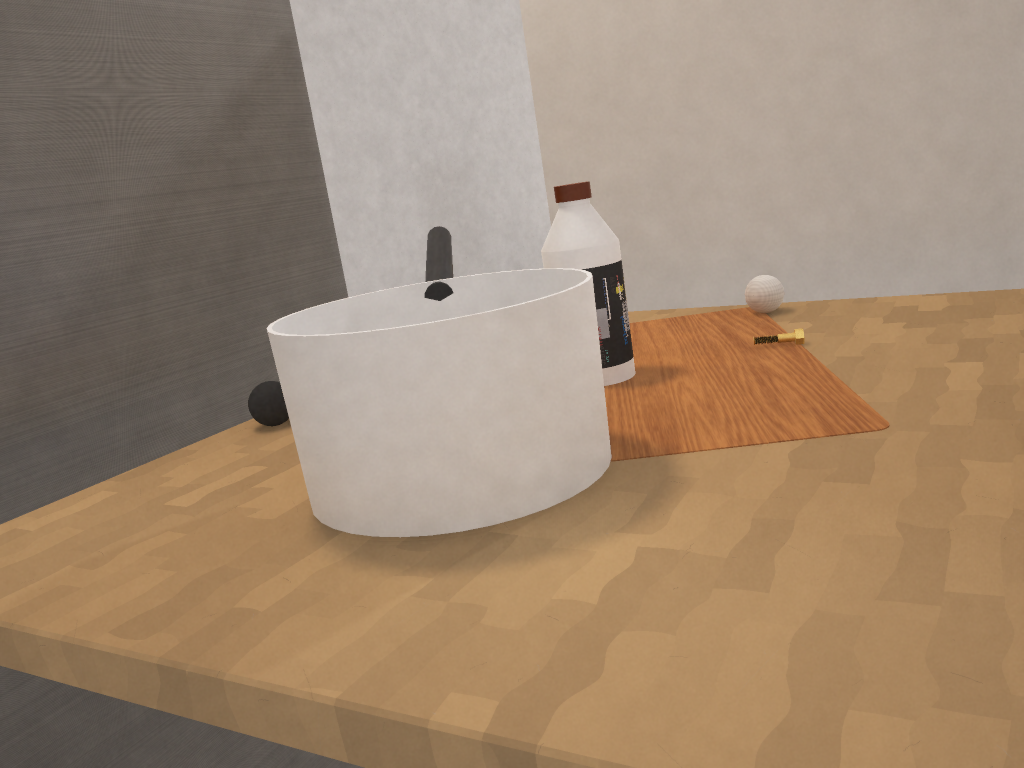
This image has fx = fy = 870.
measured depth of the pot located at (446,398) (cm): 45.2
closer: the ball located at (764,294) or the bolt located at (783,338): bolt
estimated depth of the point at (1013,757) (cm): 25.0
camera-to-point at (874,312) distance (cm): 84.4
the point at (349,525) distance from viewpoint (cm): 49.1
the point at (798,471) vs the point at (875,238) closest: point at (798,471)
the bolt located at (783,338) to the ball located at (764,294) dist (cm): 14.3
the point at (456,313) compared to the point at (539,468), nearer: point at (539,468)
